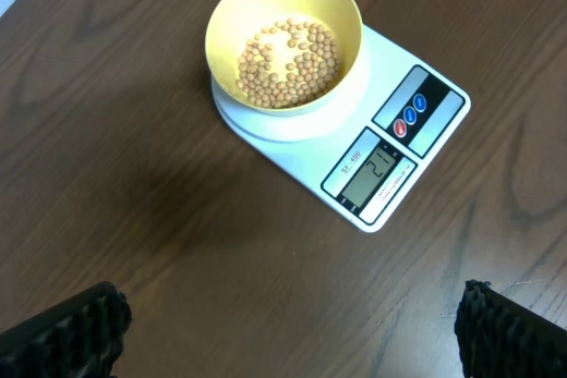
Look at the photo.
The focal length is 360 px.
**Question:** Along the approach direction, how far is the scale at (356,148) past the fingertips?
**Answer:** approximately 21.4 centimeters

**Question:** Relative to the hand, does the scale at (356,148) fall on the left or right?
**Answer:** right

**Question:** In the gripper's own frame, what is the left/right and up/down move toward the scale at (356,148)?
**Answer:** right: 5.3 centimeters; down: 3.6 centimeters

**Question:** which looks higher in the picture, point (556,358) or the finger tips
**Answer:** the finger tips

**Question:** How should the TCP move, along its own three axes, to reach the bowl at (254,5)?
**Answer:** left: 3.3 centimeters; up: 7.5 centimeters; forward: 25.6 centimeters

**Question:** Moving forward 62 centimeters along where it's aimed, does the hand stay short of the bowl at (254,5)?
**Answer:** no

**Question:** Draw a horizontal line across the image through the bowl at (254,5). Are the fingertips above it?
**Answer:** no

